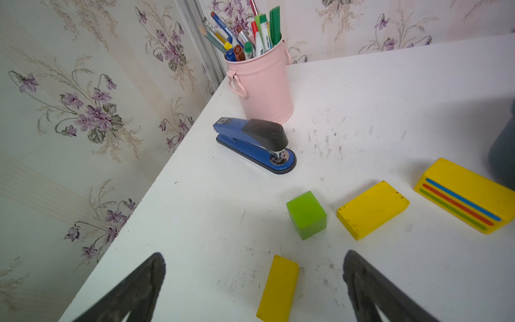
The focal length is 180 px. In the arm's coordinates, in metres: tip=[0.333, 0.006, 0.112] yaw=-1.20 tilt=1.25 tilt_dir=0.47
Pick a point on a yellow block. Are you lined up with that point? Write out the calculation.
Yellow block: pixel (279, 287)
Spot straight below the gripper: (284, 293)
Offset right in the picture ≈ -0.005 m
Offset up in the picture ≈ 0.004 m
Picture right, in the arm's axes = (cos(yaw), sin(yaw)) = (cos(-1.20), sin(-1.20)) = (0.362, -0.932)
Picture up, in the arm's axes = (-sin(yaw), cos(yaw)) = (0.932, 0.362)
Move = offset right × picture right + offset up × picture up = -0.005 × (0.362, -0.932) + 0.004 × (0.932, 0.362) = (0.002, 0.006) m
Goal = tip + move = (0.333, 0.006) + (0.002, 0.006) = (0.335, 0.012) m
Distance to move = √(0.002² + 0.006²) = 0.006 m
Lined up (within 0.02 m)? 0.006 < 0.02, so yes
